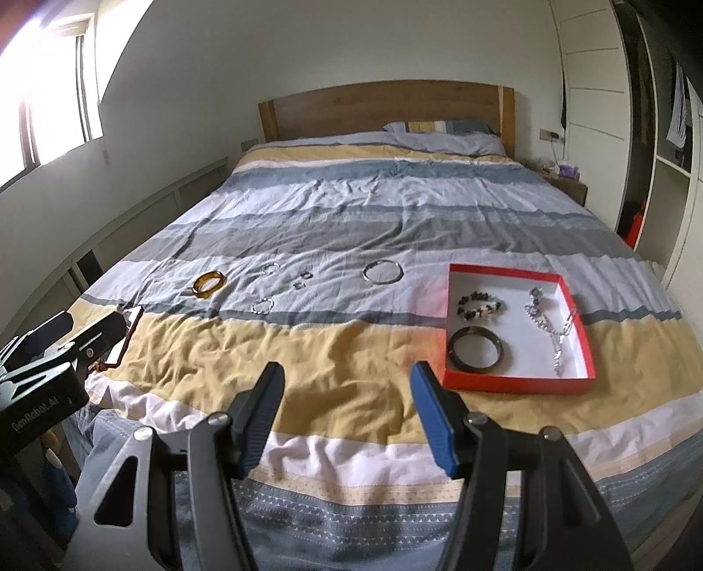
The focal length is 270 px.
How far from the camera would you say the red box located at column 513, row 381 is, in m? about 0.242 meters
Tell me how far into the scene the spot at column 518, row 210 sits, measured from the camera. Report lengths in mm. about 631 millimeters
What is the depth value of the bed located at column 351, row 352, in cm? about 33.9 centimeters
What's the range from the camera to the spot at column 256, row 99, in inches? about 62.3 inches
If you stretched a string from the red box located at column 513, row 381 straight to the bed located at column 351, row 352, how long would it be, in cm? about 20.1 centimeters
